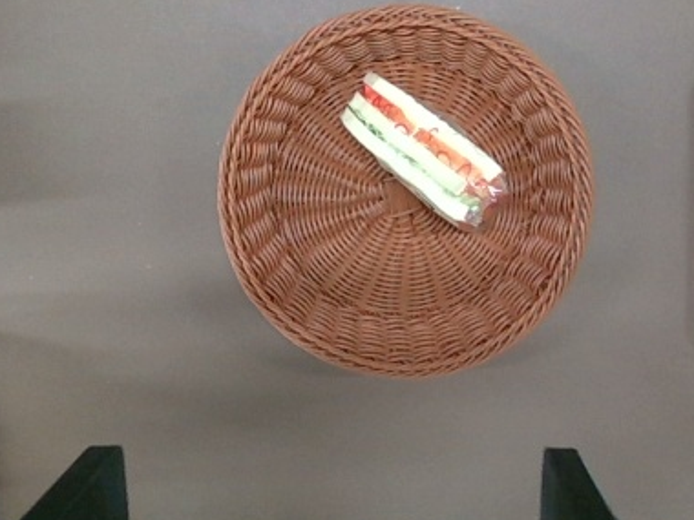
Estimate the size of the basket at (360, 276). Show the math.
Physical size ≈ 29.1 cm
Edge pixels: (273, 324), (536, 61)
Size in pixels = √((536 − 273)² + (324 − 61)²) = 372 px
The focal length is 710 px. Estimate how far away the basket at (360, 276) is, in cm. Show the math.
Distance = focal length × physical size / size in pixels = 710 × 29.1 / 372 = 55.5 cm
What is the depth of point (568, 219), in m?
0.567
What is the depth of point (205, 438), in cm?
64.5
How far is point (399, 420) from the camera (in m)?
0.643
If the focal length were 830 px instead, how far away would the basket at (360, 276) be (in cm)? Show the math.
Distance = focal length × physical size / size in pixels = 830 × 29.1 / 372 = 64.9 cm
